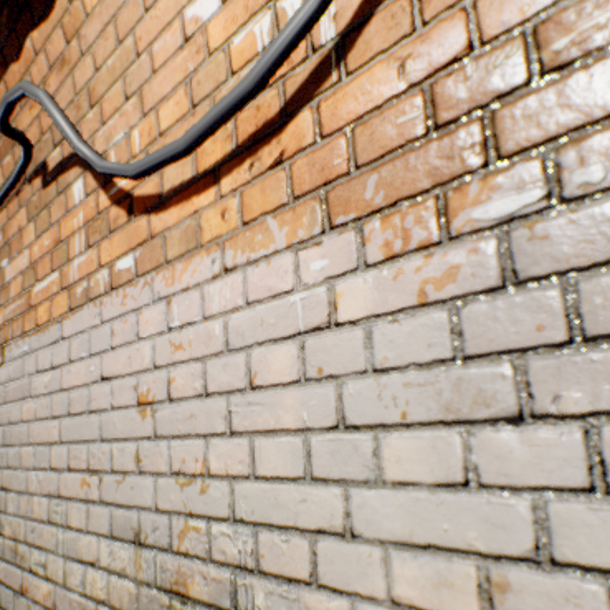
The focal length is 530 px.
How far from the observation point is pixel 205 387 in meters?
1.22

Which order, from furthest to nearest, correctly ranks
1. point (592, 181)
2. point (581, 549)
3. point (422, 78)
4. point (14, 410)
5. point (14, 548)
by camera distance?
point (14, 410) → point (14, 548) → point (422, 78) → point (592, 181) → point (581, 549)

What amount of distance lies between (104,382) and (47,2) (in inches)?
55.4

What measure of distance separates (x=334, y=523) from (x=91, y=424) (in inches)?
39.0

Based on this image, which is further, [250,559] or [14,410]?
[14,410]

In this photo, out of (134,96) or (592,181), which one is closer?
(592,181)

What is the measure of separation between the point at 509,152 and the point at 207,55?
86 centimetres

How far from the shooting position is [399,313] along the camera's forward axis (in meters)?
0.90

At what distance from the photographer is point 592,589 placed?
67 centimetres

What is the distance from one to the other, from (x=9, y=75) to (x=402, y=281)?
6.93 ft

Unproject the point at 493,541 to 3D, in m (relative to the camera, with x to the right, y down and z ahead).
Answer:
(0.25, 0.33, 0.75)

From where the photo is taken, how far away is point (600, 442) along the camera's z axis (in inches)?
27.1

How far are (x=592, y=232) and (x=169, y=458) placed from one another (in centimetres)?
101

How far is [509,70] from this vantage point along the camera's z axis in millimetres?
841

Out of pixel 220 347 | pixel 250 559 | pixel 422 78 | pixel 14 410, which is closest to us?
pixel 422 78

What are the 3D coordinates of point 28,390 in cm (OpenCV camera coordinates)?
(-112, 35, 199)

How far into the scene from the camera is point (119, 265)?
1577mm

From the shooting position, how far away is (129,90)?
5.26 feet

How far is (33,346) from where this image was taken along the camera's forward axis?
200 centimetres

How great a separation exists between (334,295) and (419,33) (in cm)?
45

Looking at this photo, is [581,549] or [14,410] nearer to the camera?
[581,549]

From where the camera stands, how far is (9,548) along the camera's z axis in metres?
1.93

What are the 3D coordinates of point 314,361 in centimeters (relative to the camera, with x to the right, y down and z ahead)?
(1, 11, 101)
